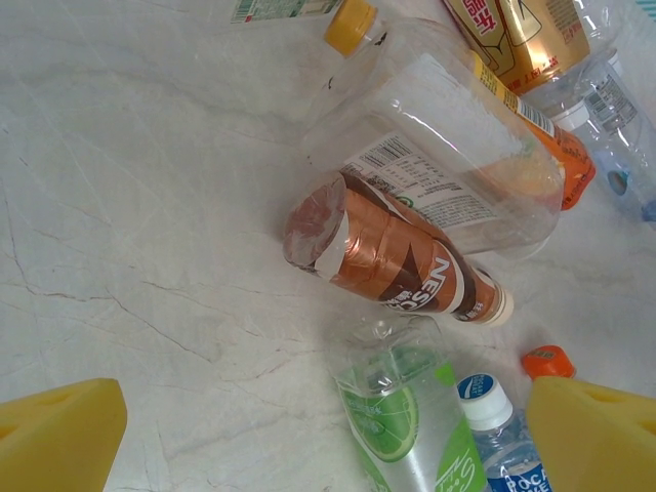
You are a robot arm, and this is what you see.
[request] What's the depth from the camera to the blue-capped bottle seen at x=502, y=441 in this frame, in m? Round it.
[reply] 0.24m
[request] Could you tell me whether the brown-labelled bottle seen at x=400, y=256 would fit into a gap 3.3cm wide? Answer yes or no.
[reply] no
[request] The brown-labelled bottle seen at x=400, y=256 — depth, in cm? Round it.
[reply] 20cm
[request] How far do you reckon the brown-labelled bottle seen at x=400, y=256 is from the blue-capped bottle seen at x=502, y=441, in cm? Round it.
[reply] 14cm
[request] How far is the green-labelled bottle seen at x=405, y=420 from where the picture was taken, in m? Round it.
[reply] 0.20m
